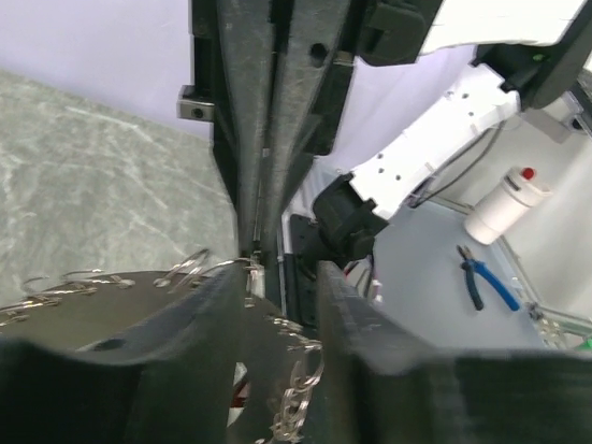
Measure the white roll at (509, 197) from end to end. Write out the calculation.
Actual size ~ 17.8 cm
Opposite edges: (467, 234), (537, 175)
Apparent size = sqrt((537 - 467)**2 + (234 - 175)**2) = 92 px
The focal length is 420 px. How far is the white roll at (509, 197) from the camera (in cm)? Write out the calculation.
Depth = focal length * actual size / apparent size = 420 * 17.8 / 92 = 81.3 cm
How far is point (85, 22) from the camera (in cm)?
61.9
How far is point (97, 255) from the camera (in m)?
0.46
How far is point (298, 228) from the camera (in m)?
0.64
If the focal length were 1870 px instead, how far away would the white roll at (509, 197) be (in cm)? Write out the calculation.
Depth = focal length * actual size / apparent size = 1870 * 17.8 / 92 = 361.8 cm
